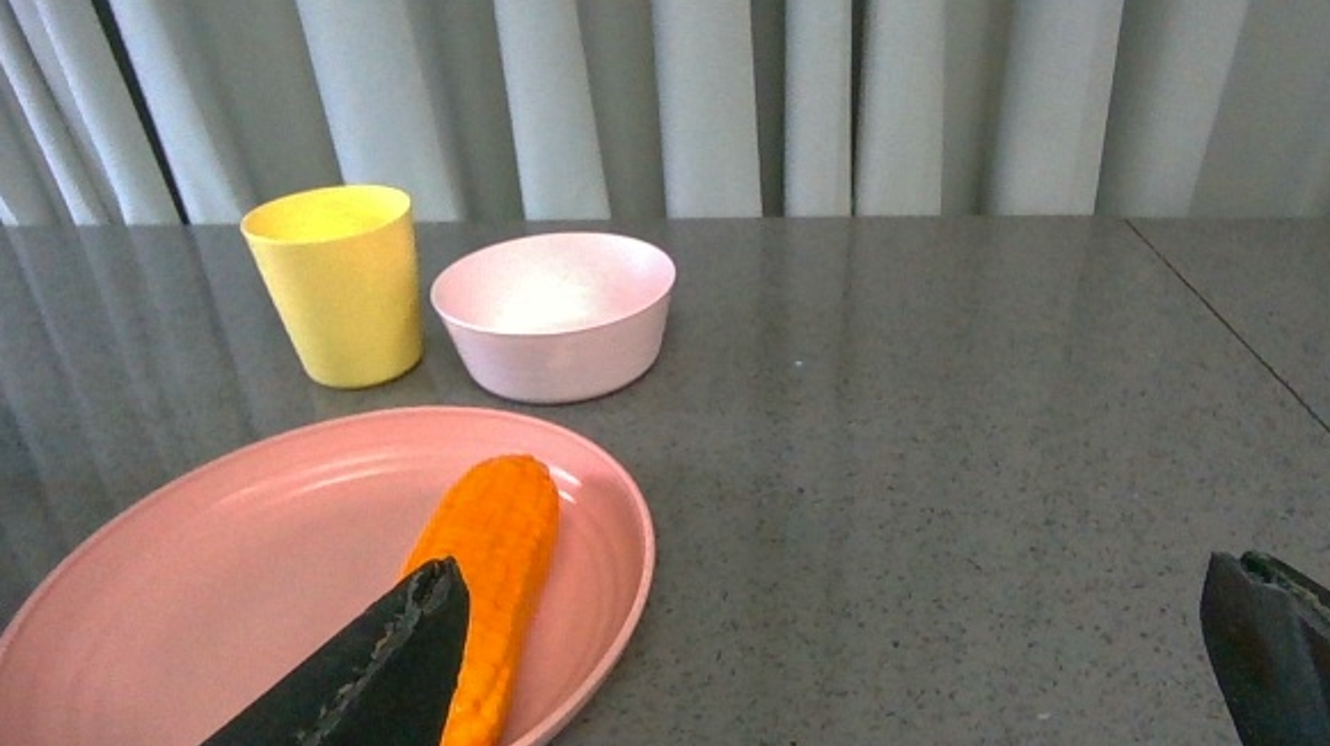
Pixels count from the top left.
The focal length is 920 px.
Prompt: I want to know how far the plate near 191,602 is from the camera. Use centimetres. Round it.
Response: 32

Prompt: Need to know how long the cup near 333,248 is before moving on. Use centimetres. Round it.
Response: 10

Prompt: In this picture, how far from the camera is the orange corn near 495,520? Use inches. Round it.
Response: 12

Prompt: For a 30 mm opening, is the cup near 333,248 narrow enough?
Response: no

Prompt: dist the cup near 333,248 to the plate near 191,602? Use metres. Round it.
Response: 0.16

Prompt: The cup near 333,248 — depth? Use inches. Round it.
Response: 16

